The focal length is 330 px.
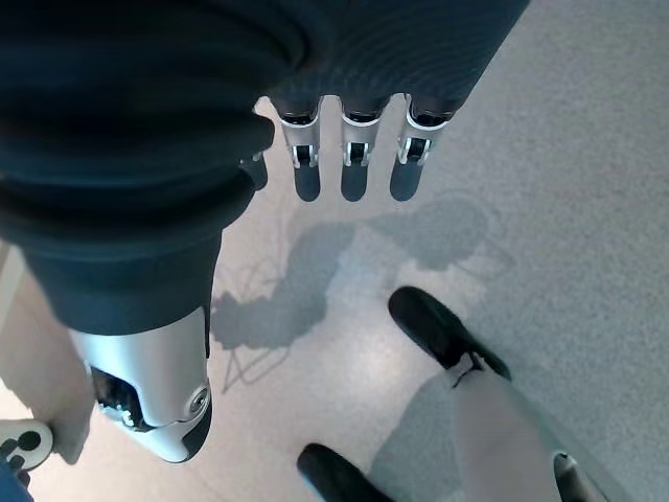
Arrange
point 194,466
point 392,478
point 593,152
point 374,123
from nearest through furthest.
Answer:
point 374,123
point 593,152
point 392,478
point 194,466

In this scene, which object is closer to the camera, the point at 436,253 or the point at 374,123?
the point at 374,123

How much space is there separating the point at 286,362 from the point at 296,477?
206 mm

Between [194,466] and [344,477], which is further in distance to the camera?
[194,466]

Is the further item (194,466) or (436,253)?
(194,466)

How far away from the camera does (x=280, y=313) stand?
60.1 centimetres

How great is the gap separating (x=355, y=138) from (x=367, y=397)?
0.477 metres

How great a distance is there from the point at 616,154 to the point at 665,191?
7.5 cm

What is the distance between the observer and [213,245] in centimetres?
9.2

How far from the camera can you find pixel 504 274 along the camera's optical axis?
1.558 ft

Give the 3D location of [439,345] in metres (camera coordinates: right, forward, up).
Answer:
(0.171, 0.467, -0.112)

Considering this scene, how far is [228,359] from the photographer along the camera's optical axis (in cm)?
65.9

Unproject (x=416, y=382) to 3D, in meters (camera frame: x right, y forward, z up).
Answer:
(0.155, 0.523, -0.183)

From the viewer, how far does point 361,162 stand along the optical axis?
0.609 ft

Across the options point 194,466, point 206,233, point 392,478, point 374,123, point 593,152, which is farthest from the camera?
point 194,466

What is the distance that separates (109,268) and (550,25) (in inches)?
23.93

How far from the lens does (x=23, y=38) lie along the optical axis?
0.146ft

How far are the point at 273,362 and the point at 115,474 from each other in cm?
43.0

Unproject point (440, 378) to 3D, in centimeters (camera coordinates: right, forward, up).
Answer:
(18.9, 51.4, -17.3)

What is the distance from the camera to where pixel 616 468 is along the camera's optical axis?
440 mm

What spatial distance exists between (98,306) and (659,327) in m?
0.603

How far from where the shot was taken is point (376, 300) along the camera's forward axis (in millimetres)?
535

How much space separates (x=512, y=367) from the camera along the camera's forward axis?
18.77 inches
